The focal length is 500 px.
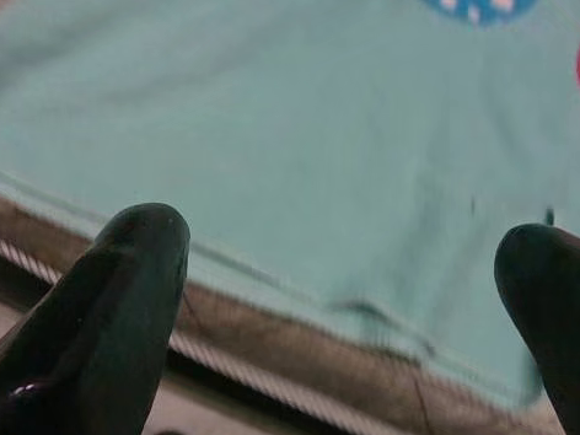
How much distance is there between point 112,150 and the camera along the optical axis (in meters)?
0.271

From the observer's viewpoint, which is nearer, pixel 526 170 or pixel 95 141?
pixel 95 141

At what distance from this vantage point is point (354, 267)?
11.02 inches

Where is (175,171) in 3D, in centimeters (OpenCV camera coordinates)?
(-6.3, -2.5, 27.5)

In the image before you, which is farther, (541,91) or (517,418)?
(541,91)

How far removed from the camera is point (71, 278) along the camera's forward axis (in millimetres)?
72

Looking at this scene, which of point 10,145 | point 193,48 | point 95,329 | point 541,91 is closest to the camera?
point 95,329

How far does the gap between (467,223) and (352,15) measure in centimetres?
15.9

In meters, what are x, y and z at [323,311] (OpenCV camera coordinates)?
(0.019, 0.052, 0.273)

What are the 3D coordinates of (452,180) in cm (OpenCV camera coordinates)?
(10.4, -2.4, 31.0)

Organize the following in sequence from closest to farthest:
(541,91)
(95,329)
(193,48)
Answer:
(95,329) → (193,48) → (541,91)

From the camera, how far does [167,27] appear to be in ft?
0.970

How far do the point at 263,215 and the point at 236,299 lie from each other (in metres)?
0.048

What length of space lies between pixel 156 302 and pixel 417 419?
0.264 m

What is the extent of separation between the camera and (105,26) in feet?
0.941

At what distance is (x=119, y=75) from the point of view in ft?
0.926

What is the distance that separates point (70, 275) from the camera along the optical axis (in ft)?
0.239

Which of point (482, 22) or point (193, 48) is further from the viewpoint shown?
point (482, 22)

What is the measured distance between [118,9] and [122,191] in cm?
11.2

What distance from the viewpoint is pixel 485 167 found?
319mm

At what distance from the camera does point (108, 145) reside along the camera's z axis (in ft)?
0.891

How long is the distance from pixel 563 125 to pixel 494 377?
0.188 m

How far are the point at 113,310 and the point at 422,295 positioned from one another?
0.790ft
